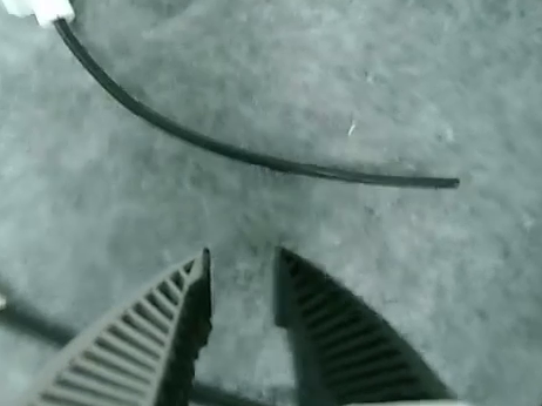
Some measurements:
Q: In this photo, does the spot at pixel (x=81, y=317) lie less than 0.1 meters from the point the shot was taken from?
A: No
Q: Give the depth of the spot at pixel (x=102, y=180) relative to the camera.
A: 0.157 meters
Q: What distance separates the spot at pixel (x=174, y=115) from the camera?
A: 0.161 meters
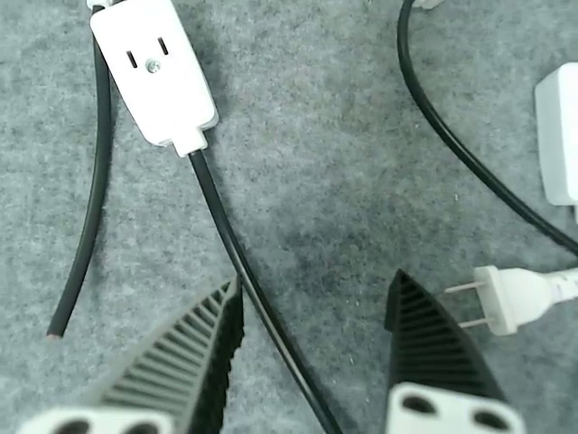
Q: In this photo, does the loose white two-prong plug located at (x=510, y=299) lie less than 0.27 meters from the point the shot was taken from?
A: Yes
Q: Give the depth of the white outlet socket located at (x=155, y=75) relative to the camera.
A: 0.146 meters
Q: What distance separates the spot at pixel (x=280, y=344) from the camera?
A: 0.149 meters
